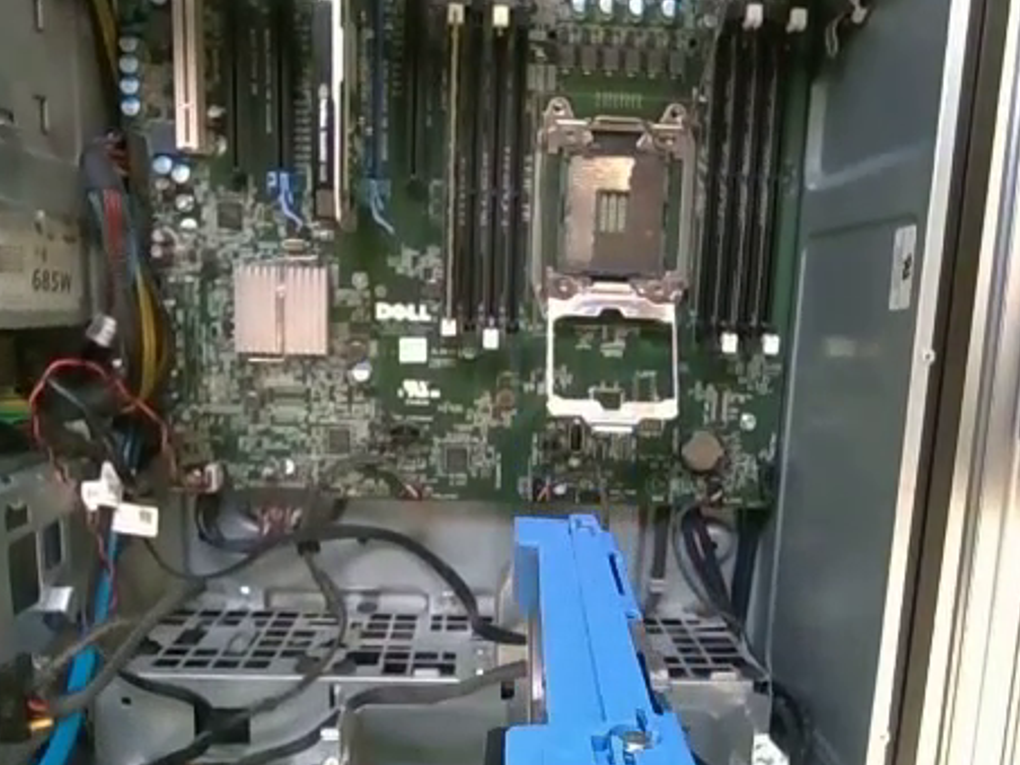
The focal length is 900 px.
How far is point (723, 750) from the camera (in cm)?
37.7
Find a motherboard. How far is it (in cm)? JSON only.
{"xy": [470, 183], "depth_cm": 43.0}
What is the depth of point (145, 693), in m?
0.389
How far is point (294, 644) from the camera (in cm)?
43.3
